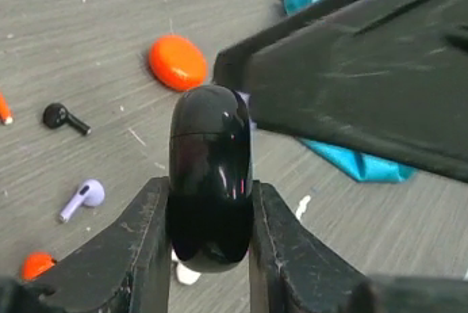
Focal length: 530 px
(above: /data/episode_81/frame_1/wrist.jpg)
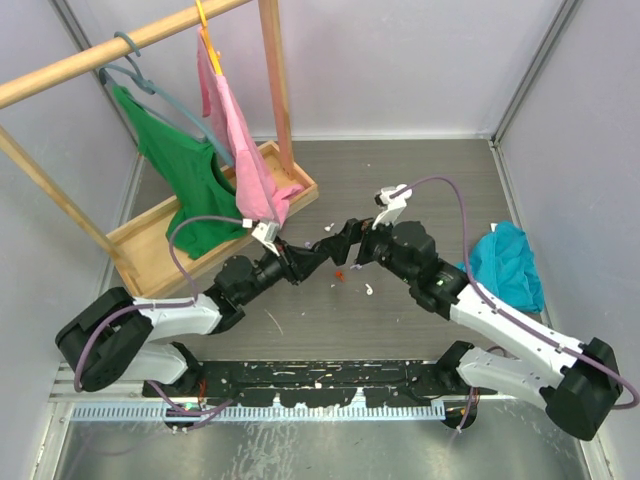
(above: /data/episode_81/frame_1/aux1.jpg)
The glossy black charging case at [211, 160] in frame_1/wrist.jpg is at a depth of 120 millimetres.
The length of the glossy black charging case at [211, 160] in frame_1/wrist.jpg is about 46 millimetres.
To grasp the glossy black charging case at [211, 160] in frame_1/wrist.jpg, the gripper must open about 19 millimetres.
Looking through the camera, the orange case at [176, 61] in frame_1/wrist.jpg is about 419 millimetres away.
